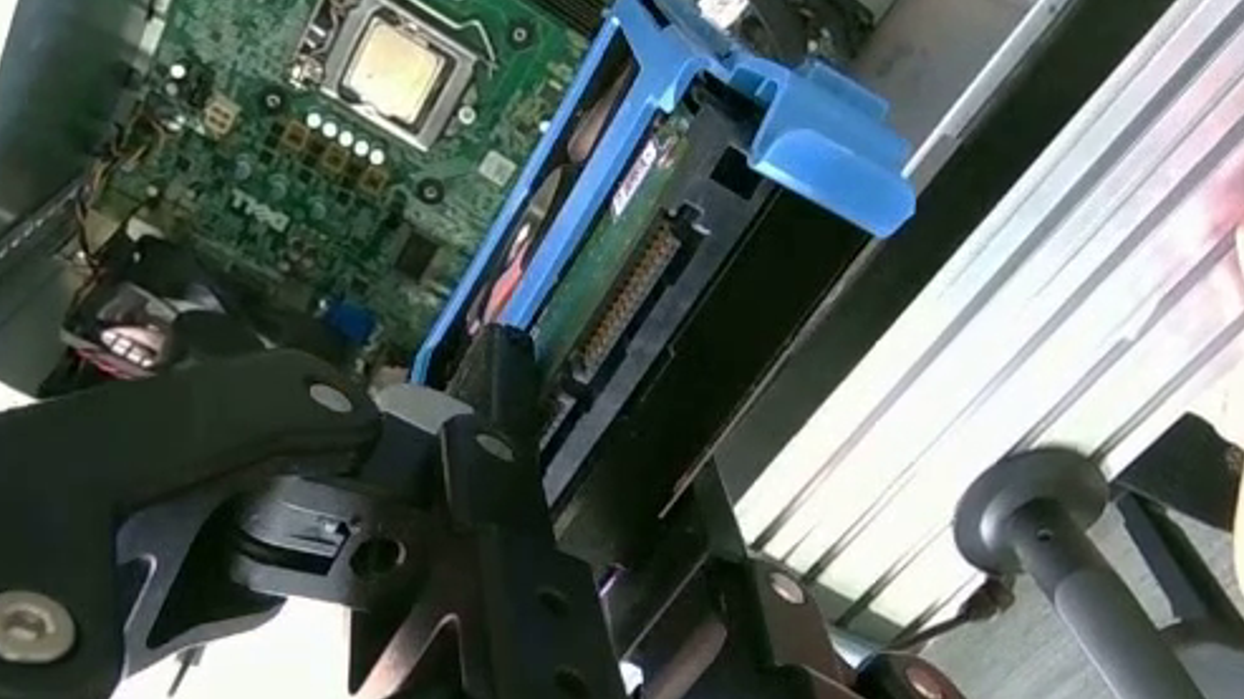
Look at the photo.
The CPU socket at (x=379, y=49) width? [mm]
67
